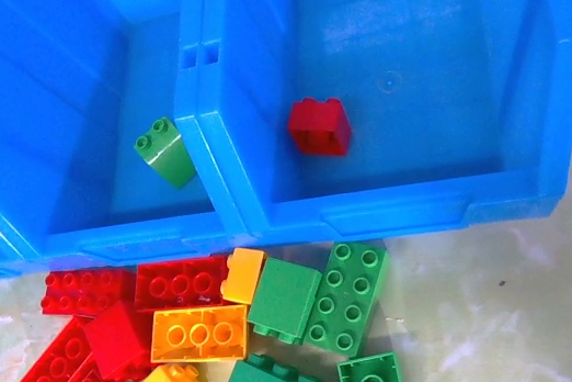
Relative to the green lego near [166, 150], tell me if the red lego near [319, 126] is right or left in the image. Answer in JSON.
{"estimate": "right"}
Would the gripper, opening to 0.03 meters, be too small for the red lego near [319, 126]? Answer in JSON.
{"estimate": true}
